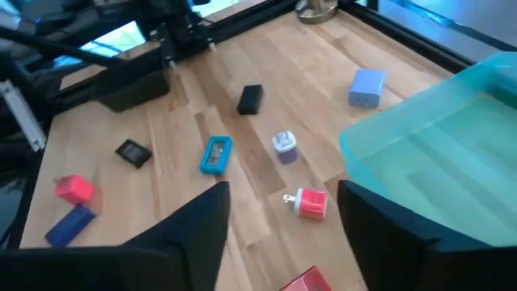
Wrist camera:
What is the depth value of the translucent green tray at pixel (437, 153)?
Answer:
approx. 0.337 m
Right or left: which way to slide the gripper toward the translucent green tray at pixel (437, 153)?
Answer:
right
What is the projected distance from the fingertips to the pink plug at pixel (307, 201) along the approach direction?
Answer:
approx. 0.169 m
Work out how much the end effector should move sideways and vertically to point at the pink plug at pixel (307, 201).
Answer:
right: 0.040 m, then down: 0.115 m
